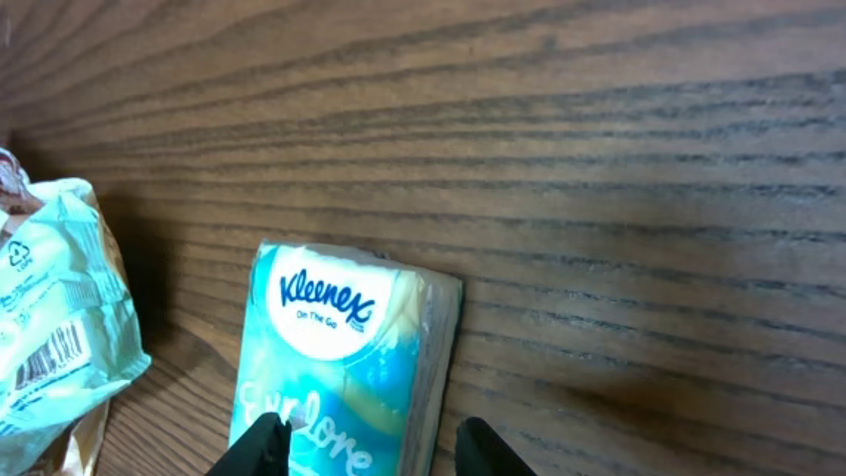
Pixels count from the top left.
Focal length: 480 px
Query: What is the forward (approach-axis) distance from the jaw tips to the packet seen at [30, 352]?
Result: It's 0.057 meters.
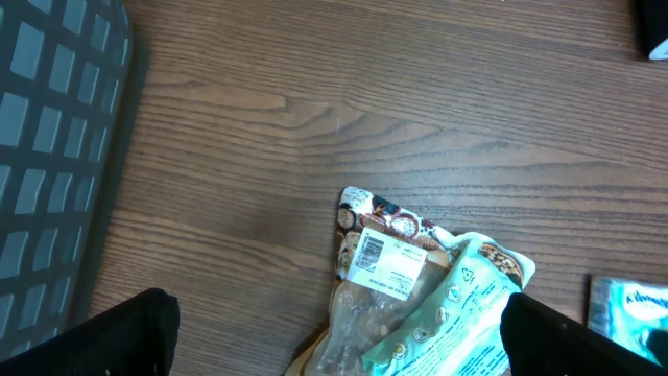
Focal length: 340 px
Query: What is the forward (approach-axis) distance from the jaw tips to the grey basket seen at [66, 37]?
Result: It's 0.136 meters.
